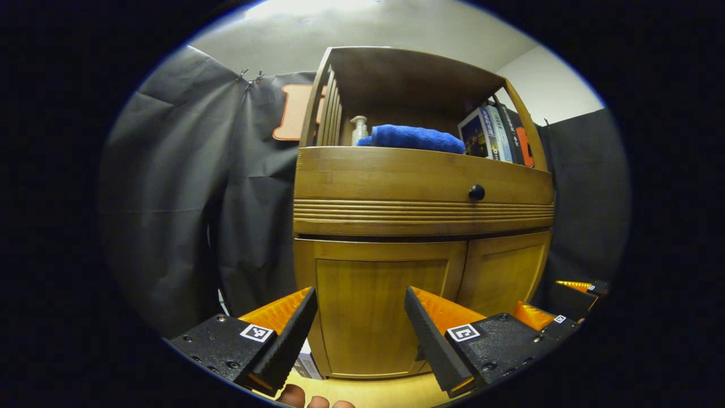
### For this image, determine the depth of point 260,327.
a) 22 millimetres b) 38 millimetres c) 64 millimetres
c

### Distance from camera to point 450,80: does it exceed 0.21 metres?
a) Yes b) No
a

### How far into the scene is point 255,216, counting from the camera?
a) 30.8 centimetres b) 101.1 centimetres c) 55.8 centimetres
c

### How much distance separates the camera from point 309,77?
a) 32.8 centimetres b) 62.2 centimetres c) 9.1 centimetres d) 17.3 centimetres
b

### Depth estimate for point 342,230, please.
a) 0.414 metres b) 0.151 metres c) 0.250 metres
c

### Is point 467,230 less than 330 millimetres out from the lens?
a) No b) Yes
b

